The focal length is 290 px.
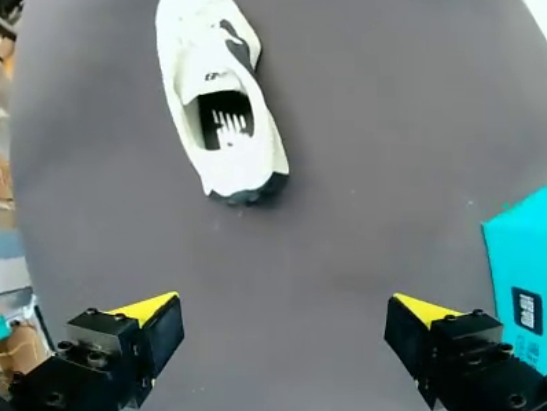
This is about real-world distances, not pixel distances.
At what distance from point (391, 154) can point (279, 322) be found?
225 millimetres

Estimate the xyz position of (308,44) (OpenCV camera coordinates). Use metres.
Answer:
(0.041, -0.193, 0.308)

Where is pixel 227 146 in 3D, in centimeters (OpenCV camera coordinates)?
(-4.5, -5.7, 27.4)

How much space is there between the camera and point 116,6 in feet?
1.082

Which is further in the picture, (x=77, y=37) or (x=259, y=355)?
(x=77, y=37)

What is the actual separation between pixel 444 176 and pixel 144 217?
1.166 ft

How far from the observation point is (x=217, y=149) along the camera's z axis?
0.276 metres

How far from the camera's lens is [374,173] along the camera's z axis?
301mm

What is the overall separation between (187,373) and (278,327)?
137mm

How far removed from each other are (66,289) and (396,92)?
51.1cm

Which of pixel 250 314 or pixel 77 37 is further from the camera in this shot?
pixel 77 37

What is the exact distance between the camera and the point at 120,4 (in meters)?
0.329

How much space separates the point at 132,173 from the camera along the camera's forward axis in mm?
321

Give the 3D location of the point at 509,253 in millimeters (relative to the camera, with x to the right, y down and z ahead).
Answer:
(263, 58, 242)

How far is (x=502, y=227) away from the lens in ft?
0.818

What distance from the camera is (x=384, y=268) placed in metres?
0.299

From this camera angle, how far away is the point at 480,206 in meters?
0.290

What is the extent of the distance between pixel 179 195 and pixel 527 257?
1.275 ft

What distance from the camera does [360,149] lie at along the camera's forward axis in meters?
0.303

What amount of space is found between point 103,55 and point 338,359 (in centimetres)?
51.4

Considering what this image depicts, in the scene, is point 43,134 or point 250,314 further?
point 43,134
